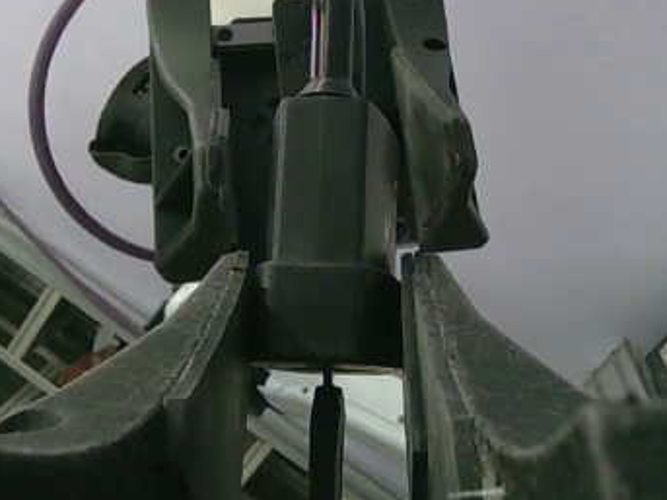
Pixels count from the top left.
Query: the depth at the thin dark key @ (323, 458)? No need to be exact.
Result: ~0.14 m
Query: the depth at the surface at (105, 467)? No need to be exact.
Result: ~0.06 m
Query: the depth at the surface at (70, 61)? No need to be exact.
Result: ~0.76 m
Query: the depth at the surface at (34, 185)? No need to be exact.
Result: ~0.82 m
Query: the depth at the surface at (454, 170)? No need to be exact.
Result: ~0.18 m
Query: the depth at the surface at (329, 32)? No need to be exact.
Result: ~0.14 m
